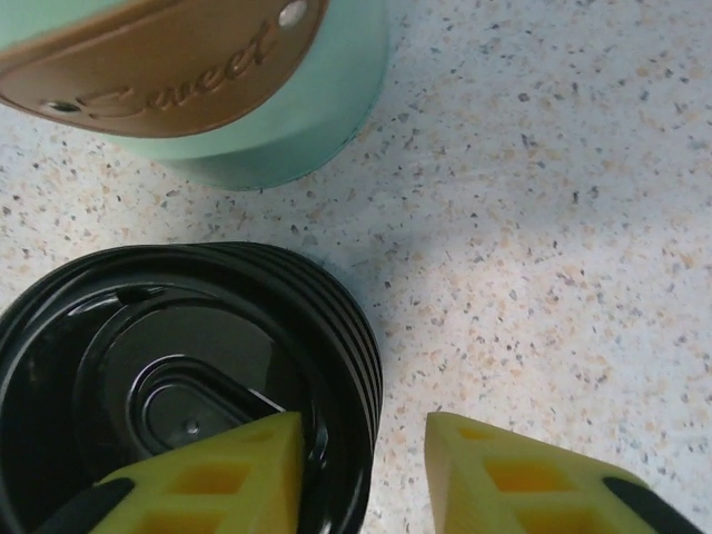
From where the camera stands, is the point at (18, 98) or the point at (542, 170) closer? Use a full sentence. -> Looking at the point at (18, 98) and the point at (542, 170), what sits nearer the lens is the point at (18, 98).
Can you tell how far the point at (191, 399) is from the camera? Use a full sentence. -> The photo places the point at (191, 399) at a depth of 10.8 centimetres.
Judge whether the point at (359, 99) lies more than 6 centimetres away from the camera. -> yes
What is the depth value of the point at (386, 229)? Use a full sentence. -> In this image, the depth of the point at (386, 229) is roughly 15.6 centimetres.
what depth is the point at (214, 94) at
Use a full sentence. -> The camera's distance to the point at (214, 94) comes out to 8.0 centimetres.
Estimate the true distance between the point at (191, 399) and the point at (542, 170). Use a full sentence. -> The point at (542, 170) lies at a distance from the point at (191, 399) of about 13.3 centimetres.
